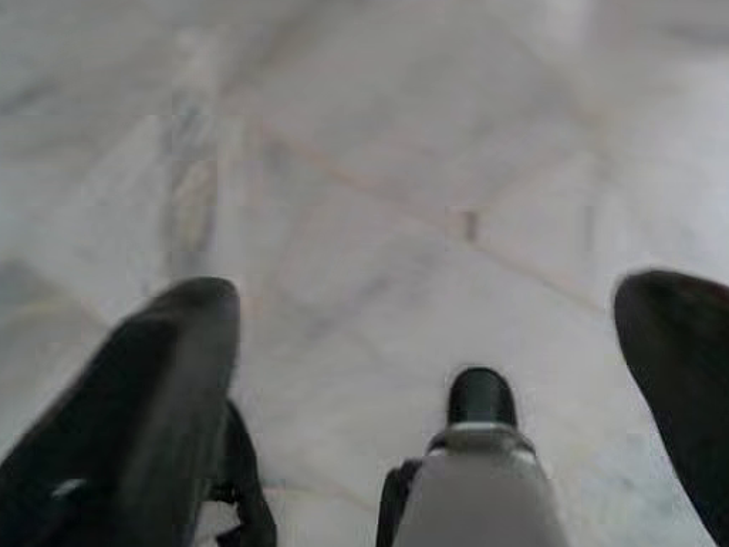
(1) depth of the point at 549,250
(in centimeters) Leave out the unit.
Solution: 62.9
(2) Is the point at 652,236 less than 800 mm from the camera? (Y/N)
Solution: Y.
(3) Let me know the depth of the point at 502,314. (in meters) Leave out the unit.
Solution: 0.633
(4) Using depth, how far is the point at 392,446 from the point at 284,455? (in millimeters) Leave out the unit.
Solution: 131
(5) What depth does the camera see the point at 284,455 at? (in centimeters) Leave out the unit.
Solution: 68.0
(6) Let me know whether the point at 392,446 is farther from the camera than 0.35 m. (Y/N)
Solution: Y.
